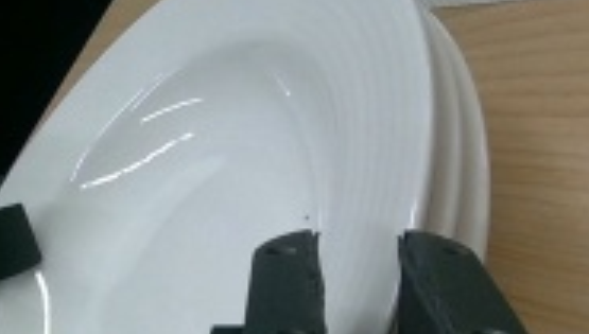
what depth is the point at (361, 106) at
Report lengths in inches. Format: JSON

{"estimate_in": 5.7}

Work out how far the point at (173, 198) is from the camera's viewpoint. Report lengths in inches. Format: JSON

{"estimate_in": 9.2}

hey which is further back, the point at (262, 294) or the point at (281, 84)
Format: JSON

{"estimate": "point at (281, 84)"}

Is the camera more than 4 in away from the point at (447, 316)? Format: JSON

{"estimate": false}

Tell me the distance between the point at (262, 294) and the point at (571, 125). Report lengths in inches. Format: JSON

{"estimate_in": 4.6}

